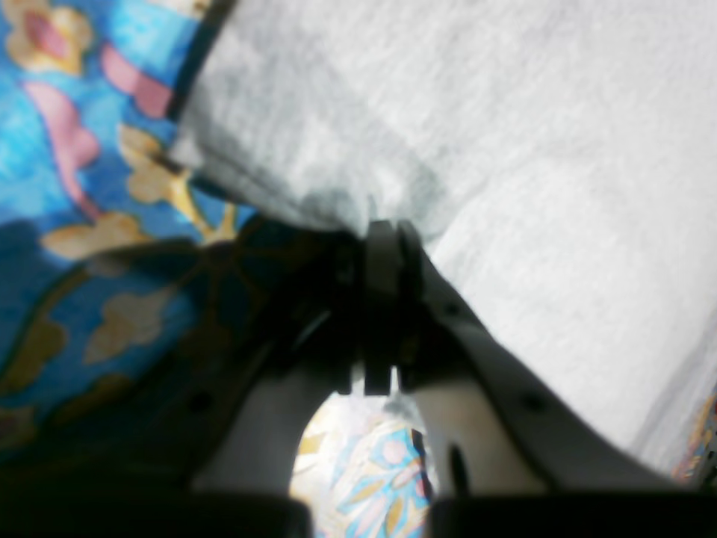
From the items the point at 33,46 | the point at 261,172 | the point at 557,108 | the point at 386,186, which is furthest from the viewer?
the point at 557,108

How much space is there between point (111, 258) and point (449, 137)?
97mm

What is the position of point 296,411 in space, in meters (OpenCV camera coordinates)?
(-0.013, 0.031, 0.090)

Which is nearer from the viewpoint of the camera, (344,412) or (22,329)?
(22,329)

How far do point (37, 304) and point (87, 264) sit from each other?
11 millimetres

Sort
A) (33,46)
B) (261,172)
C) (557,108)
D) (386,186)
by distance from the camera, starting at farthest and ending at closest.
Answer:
(557,108)
(386,186)
(261,172)
(33,46)

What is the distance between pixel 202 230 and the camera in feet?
0.29

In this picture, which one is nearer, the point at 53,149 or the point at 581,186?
the point at 53,149

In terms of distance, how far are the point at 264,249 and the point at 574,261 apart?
165 millimetres

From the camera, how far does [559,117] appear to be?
15.7 centimetres

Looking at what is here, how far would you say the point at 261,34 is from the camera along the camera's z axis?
0.285ft

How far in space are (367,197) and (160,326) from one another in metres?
0.06

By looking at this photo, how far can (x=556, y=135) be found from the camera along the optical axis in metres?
0.16

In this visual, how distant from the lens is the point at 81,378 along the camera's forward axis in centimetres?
8.2

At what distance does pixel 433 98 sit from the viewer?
11.8 cm

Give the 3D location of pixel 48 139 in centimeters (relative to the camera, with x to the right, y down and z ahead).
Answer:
(-5.2, -2.2, 7.1)

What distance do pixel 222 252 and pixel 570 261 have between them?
0.17 m

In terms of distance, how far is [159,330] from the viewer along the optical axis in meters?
0.09

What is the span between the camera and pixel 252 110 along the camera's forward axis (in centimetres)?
9.0

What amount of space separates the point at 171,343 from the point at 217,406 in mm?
35

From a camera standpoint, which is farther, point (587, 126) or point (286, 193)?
point (587, 126)

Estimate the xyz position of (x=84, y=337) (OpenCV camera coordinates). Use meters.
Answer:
(-0.053, 0.013, 0.081)

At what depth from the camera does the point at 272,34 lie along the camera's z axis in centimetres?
8.8
